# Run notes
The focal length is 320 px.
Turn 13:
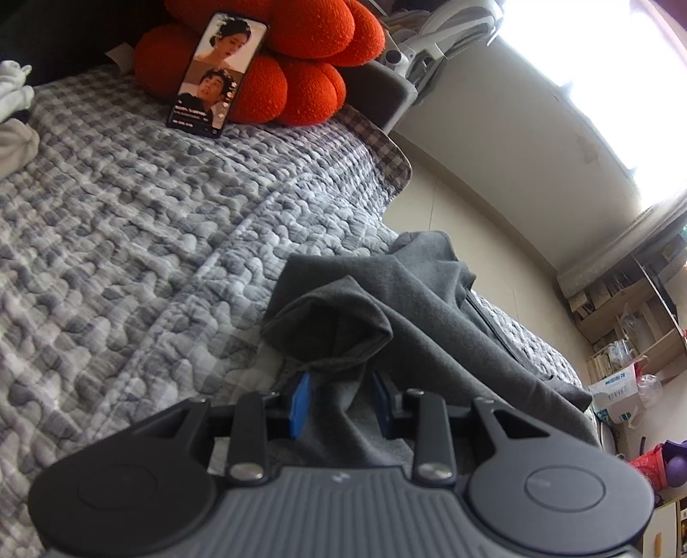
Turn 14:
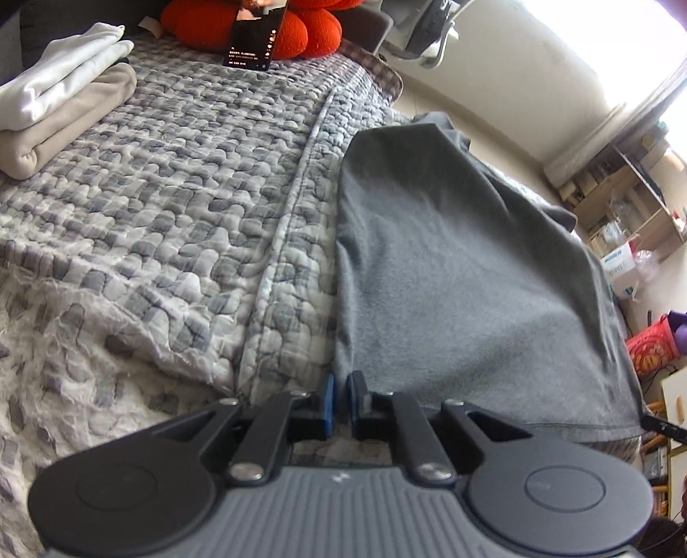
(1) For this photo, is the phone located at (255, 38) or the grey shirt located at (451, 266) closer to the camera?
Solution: the grey shirt
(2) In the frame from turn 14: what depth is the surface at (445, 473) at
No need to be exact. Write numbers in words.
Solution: six centimetres
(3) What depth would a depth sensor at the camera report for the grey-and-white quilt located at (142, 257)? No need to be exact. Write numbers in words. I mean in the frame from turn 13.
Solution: eighteen centimetres
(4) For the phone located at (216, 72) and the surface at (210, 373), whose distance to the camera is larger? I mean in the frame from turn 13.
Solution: the phone located at (216, 72)
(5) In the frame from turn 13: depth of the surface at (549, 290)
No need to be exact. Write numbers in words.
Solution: one hundred eighty-four centimetres
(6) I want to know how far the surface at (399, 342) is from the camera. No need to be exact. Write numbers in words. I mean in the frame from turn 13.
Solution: seventeen centimetres
